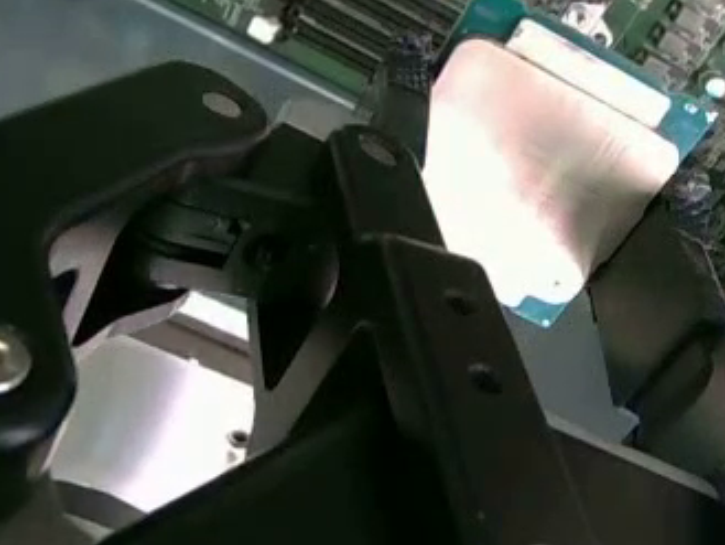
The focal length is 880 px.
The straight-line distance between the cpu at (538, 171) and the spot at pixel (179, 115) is 6.5cm.
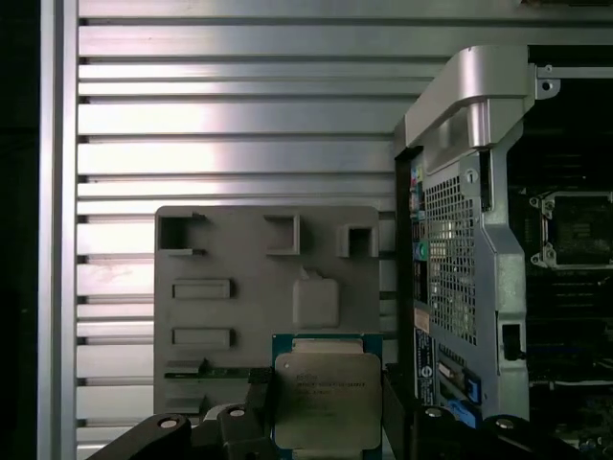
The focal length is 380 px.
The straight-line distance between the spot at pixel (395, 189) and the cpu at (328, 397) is 25.7cm.
